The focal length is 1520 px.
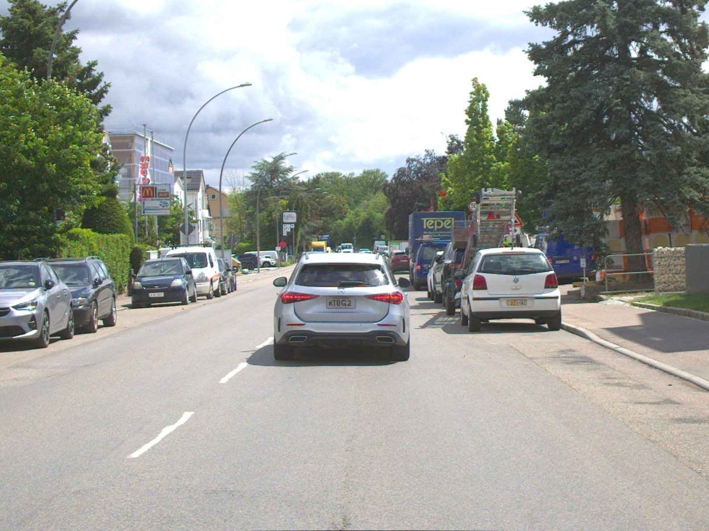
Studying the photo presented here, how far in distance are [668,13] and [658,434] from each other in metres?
30.2

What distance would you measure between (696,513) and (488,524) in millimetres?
1220

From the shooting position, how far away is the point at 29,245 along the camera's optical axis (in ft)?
139

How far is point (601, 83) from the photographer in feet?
137

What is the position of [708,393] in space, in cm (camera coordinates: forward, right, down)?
(1606, 375, 135)

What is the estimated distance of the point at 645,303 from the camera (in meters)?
33.7

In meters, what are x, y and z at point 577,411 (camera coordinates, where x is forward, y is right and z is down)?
(14.29, 2.10, 1.37)

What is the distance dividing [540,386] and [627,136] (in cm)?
2487

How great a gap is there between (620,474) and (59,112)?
115 feet

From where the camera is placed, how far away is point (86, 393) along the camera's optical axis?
1654 cm

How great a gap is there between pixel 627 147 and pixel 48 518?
34120 millimetres

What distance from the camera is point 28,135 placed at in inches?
1688

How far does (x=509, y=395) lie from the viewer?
1591 cm

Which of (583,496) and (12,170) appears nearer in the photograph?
(583,496)

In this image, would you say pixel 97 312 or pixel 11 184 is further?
pixel 11 184

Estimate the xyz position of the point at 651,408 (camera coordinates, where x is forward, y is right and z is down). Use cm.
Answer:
(1454, 285, 136)

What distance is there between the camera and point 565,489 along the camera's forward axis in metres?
9.83

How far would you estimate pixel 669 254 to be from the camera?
3680 centimetres

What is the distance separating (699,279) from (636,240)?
6.76 m

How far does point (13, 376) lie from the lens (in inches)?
760

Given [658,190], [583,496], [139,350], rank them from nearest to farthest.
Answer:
[583,496]
[139,350]
[658,190]

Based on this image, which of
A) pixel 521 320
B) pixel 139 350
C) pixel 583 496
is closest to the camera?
pixel 583 496
